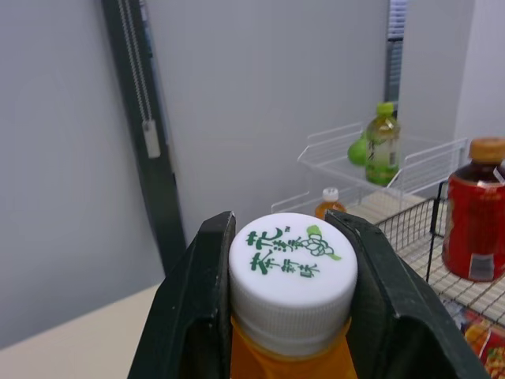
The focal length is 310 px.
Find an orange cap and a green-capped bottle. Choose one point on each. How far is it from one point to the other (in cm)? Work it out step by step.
Orange cap: pixel (486, 150), depth ≈ 30.6 cm
Green-capped bottle: pixel (383, 130), depth ≈ 57.9 cm
Gap in the image plane ≈ 7.2 cm
Depth gap = 57.9 - 30.6 = 27.3 cm
Distance = sqrt(gap in the image plane^2 + depth gap^2) = sqrt(7.2^2 + 27.3^2) = 28.2 cm
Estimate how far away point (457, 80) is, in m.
0.883
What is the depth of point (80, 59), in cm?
57.5
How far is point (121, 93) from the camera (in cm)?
62.2
